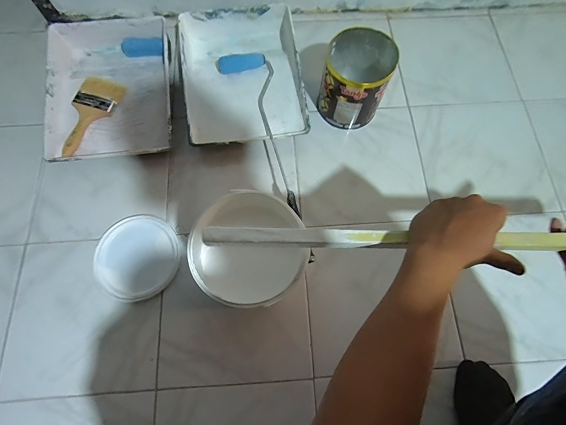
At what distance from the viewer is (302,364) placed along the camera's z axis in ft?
1.888

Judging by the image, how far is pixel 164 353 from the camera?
1.901 ft

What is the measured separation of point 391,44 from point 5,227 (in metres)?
0.954

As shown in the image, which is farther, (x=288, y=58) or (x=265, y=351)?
(x=288, y=58)

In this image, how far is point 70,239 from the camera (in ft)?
2.119

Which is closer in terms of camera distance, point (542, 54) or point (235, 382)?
point (235, 382)

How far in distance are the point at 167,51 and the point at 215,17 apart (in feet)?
0.540

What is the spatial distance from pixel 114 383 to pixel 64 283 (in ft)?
0.757

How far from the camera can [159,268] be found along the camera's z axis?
0.618 metres

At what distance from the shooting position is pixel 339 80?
0.606 m

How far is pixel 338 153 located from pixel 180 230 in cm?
41.9

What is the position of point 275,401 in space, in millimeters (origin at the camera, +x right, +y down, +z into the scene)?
(-14, 359, 554)

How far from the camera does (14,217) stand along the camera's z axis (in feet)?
2.186

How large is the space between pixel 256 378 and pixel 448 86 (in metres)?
0.865

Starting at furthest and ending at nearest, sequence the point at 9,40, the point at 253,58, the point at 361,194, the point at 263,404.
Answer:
the point at 9,40
the point at 253,58
the point at 361,194
the point at 263,404

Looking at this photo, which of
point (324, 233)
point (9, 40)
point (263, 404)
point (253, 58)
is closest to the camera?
point (324, 233)

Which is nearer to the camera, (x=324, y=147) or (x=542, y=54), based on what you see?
(x=324, y=147)

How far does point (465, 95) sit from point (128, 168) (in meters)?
0.892

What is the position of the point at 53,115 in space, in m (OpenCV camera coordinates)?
(-0.549, -0.231, 0.696)

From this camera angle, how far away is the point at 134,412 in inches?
21.51

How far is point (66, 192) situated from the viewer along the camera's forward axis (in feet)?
2.218

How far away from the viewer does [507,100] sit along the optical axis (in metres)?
0.793

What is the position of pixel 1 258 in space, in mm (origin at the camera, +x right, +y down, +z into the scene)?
(-613, 100, 634)
